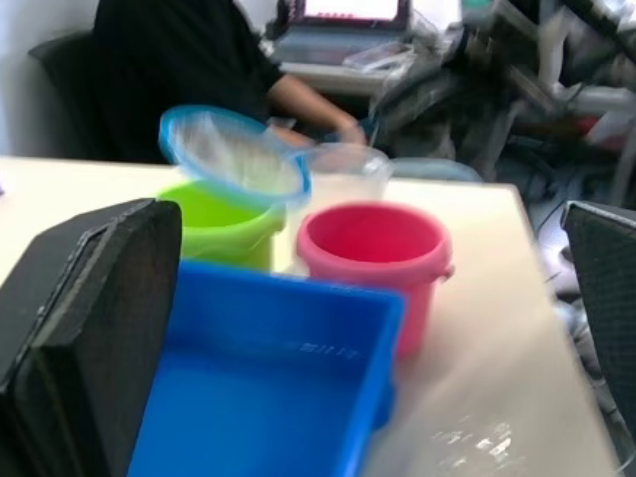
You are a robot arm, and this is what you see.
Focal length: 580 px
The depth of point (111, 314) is 6.7 centimeters.
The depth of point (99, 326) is 6.4 centimeters.
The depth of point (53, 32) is 101.6 centimeters.
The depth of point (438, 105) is 41.2 centimeters.
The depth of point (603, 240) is 8.6 centimeters.
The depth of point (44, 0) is 99.7 centimeters.
